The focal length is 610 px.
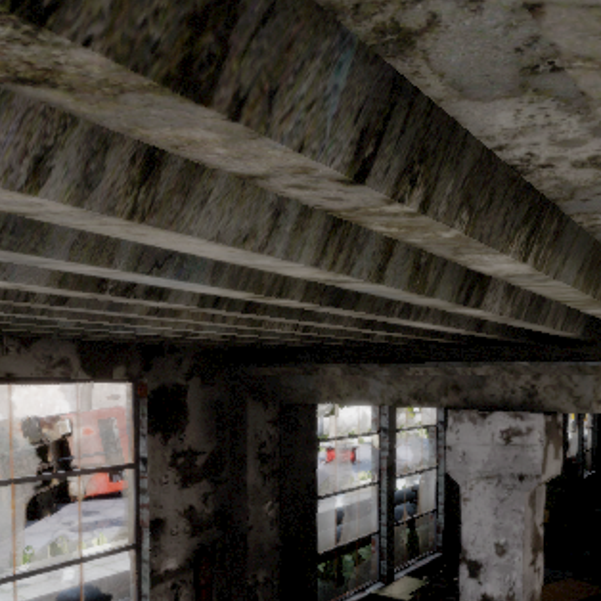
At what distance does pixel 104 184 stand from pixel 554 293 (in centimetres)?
154

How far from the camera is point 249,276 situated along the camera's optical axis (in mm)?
2295

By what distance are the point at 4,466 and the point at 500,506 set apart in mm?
16638

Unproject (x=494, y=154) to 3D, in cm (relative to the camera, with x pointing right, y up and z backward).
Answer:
(41, 30, -132)

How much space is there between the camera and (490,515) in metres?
4.62

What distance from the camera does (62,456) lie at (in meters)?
21.1

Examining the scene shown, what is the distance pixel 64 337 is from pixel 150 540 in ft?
6.71

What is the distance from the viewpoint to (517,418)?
460 cm

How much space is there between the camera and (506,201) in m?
1.42

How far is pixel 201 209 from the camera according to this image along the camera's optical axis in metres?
1.44

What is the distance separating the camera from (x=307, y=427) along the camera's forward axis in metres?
7.61

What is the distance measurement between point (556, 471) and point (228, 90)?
477 centimetres

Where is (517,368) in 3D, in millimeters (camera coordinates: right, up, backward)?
(1714, -537, -4614)

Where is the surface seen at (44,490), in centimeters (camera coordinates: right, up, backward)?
(-758, -585, -1883)

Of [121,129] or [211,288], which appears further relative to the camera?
[211,288]

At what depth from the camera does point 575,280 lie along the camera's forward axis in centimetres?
197

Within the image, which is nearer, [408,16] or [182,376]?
[408,16]

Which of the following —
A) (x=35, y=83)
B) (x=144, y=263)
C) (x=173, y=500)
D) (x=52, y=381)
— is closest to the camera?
(x=35, y=83)

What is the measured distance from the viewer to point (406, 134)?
107 cm

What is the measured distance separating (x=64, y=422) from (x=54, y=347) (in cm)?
1745

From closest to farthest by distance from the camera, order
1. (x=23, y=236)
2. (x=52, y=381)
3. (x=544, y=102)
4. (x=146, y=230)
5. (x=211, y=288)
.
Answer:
1. (x=544, y=102)
2. (x=146, y=230)
3. (x=23, y=236)
4. (x=211, y=288)
5. (x=52, y=381)

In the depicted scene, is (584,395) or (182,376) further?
(182,376)

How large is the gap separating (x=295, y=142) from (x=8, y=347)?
15.3ft
